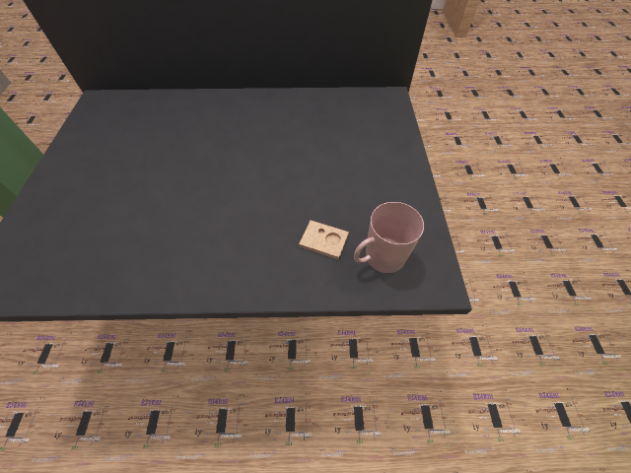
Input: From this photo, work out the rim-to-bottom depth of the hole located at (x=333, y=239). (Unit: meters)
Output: 0.010 meters
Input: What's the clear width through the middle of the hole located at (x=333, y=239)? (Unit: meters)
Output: 0.034 meters
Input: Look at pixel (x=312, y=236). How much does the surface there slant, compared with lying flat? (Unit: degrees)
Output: 0 deg
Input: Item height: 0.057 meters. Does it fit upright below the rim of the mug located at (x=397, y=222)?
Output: Yes
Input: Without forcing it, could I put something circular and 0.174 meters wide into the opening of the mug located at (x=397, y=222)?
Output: No
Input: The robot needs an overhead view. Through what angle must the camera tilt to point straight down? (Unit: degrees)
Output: 33 deg
